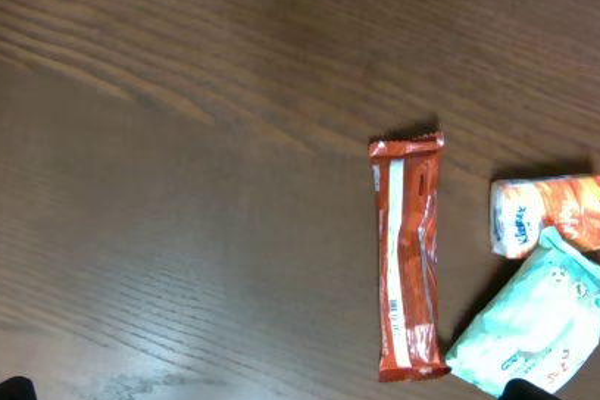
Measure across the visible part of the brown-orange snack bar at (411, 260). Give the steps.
Real size ≈ 17.7 cm
Opposite edges: (406, 141), (417, 379)
Size in the image = √((417 − 406)² + (379 − 141)²) = 238 px
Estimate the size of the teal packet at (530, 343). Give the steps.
Real size ≈ 11.5 cm
Opposite edges: (490, 392), (597, 265)
Size in the image = √((597 − 490)² + (392 − 265)²) = 166 px
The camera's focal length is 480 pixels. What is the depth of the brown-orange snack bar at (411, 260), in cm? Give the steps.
Depth = focal length × real size ÷ size in the image = 480 × 17.7 ÷ 238 = 35.7 cm
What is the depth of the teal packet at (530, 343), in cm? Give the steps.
Depth = focal length × real size ÷ size in the image = 480 × 11.5 ÷ 166 = 33.3 cm
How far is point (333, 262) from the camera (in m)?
0.36
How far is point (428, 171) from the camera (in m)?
0.33
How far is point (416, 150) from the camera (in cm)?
33.8
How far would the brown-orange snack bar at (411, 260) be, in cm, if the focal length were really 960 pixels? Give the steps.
Depth = focal length × real size ÷ size in the image = 960 × 17.7 ÷ 238 = 71.4 cm
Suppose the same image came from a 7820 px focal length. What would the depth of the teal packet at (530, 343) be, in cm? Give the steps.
Depth = focal length × real size ÷ size in the image = 7820 × 11.5 ÷ 166 = 541.7 cm
